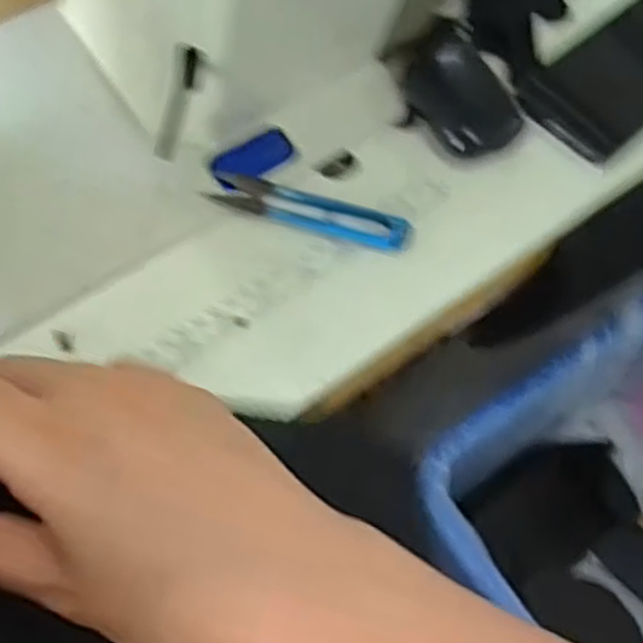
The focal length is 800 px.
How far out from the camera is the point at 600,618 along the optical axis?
0.685 m

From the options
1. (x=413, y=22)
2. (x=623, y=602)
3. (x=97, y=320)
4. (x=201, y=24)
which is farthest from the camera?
(x=623, y=602)

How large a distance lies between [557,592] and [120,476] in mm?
569

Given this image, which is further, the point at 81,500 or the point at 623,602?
the point at 623,602

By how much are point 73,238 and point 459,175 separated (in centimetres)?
22.5

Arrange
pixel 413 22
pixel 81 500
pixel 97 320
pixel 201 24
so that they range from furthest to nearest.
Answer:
pixel 413 22, pixel 97 320, pixel 201 24, pixel 81 500

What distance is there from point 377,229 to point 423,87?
113 millimetres

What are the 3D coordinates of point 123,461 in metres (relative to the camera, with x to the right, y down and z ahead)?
(-0.055, 0.038, 0.226)

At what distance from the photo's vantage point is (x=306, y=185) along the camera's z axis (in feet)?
1.508

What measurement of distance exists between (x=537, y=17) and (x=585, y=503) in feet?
1.354

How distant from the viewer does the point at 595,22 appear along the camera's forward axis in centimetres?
54.2

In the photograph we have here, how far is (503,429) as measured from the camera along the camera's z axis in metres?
0.642

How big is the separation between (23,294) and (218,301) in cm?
9.9

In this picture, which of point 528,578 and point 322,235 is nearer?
point 322,235

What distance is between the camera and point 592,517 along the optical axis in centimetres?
71.0

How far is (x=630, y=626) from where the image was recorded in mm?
676

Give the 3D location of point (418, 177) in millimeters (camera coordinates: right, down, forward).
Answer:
(58, -86, 472)

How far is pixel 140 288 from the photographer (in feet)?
1.390

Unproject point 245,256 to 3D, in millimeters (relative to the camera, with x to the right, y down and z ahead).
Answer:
(-41, -36, 436)

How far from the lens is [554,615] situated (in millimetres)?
696

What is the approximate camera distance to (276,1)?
36.5 cm

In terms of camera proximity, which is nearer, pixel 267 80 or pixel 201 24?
pixel 201 24

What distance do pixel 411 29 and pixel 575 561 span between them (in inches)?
18.42
